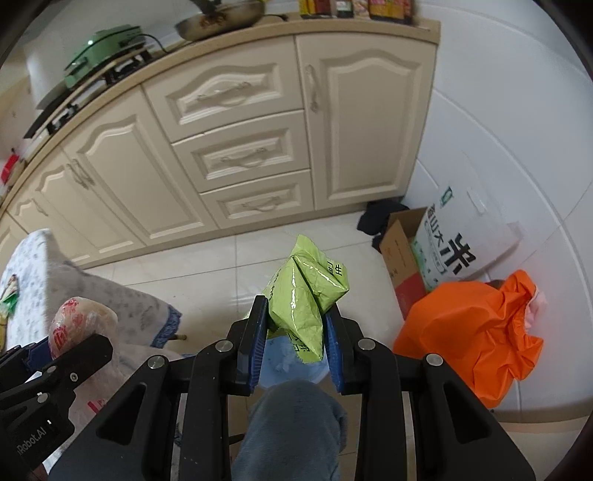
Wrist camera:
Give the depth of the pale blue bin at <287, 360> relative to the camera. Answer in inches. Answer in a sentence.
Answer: It's about 26 in away.
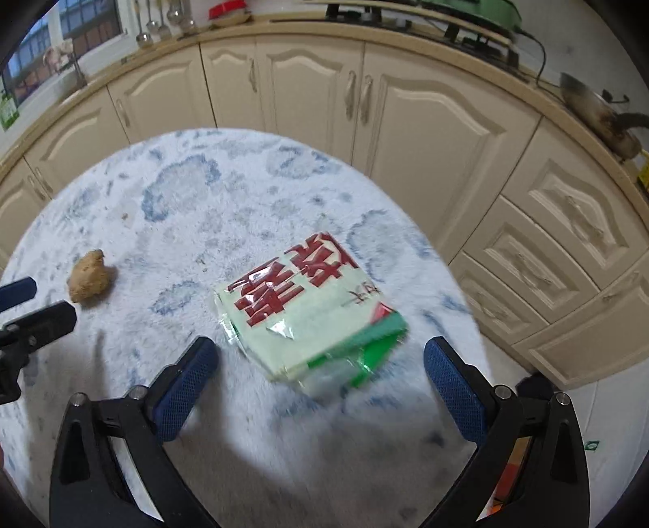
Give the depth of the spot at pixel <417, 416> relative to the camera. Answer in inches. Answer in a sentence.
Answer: It's about 4 in away.
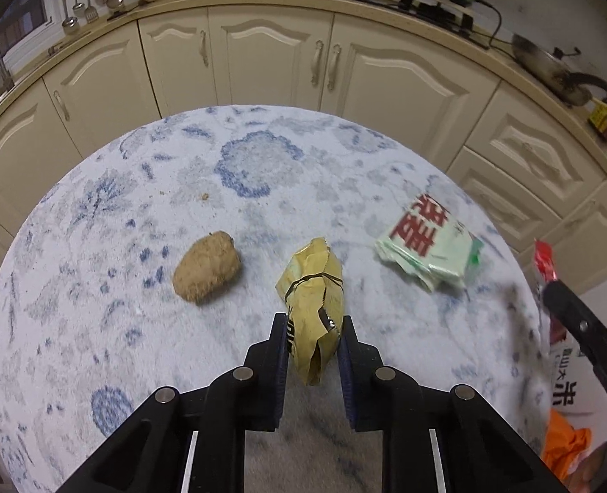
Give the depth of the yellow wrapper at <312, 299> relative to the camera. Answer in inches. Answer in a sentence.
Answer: It's about 4 in away.
